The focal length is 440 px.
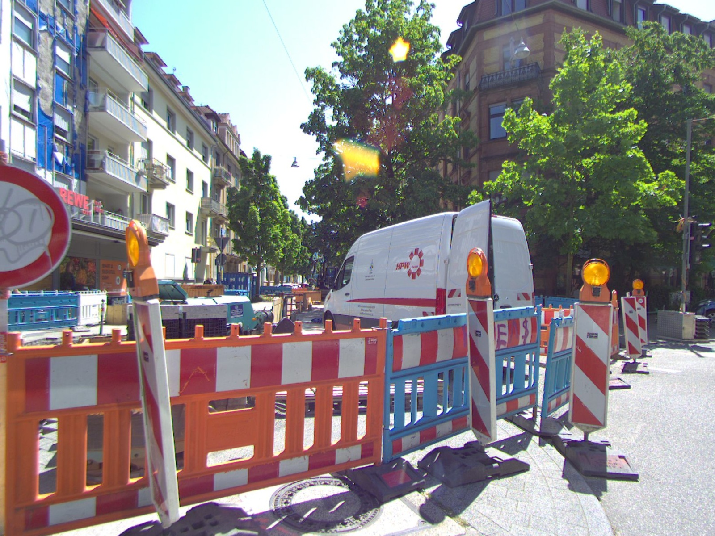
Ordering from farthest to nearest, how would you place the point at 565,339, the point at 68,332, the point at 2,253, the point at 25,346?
the point at 68,332 → the point at 25,346 → the point at 565,339 → the point at 2,253

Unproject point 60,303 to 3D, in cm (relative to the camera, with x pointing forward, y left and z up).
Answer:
(239, 166, -19)

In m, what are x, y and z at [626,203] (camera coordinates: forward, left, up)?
(17.33, -10.25, 2.35)

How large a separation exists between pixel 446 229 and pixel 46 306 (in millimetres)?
5864

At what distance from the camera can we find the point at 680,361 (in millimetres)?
8912

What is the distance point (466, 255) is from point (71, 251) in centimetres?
543

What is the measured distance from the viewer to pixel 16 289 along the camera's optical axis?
6.71 ft

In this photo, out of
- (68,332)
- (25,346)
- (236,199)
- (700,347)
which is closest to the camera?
(25,346)

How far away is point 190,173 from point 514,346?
36.5 metres

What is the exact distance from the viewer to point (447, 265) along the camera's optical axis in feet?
23.2

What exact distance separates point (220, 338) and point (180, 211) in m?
32.2

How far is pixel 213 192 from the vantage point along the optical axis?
143ft

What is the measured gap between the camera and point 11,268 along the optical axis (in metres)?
2.02

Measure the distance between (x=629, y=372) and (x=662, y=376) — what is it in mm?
675

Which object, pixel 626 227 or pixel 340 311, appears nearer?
pixel 340 311

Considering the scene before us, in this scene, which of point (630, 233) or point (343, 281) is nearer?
point (343, 281)

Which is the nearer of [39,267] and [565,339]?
[39,267]

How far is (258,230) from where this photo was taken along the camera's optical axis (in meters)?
36.2

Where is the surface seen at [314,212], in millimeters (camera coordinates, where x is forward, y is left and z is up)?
(28464, 2836, 3466)

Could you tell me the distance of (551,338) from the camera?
15.0 feet

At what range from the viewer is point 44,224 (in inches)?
82.1

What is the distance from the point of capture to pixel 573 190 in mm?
17692

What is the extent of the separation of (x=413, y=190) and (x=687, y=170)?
1195cm
